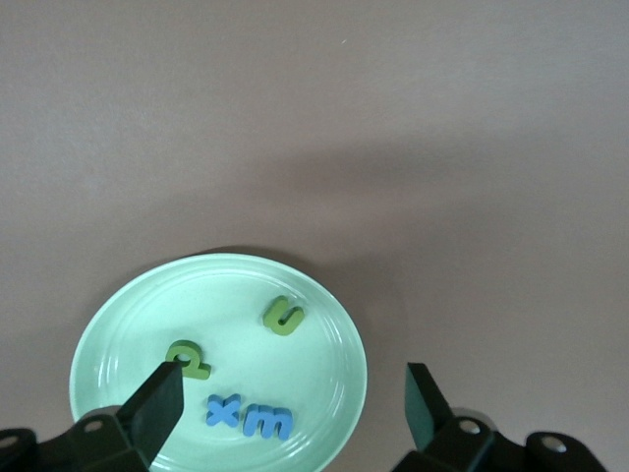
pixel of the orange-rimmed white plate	No orange-rimmed white plate in this image.
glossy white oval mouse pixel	Not visible.
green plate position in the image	<127, 315>
